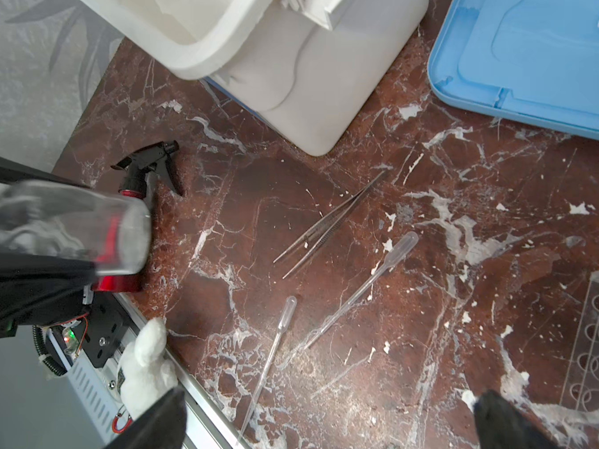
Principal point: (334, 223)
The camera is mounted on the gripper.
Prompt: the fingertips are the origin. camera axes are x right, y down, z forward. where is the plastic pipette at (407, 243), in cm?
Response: (7.0, -4.1, 16.2)

